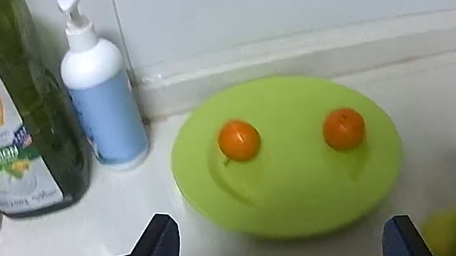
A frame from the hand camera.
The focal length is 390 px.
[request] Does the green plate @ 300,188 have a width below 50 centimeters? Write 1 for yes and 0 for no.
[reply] 1
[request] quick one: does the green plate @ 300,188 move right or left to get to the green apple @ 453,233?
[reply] right
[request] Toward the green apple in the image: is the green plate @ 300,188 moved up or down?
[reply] down
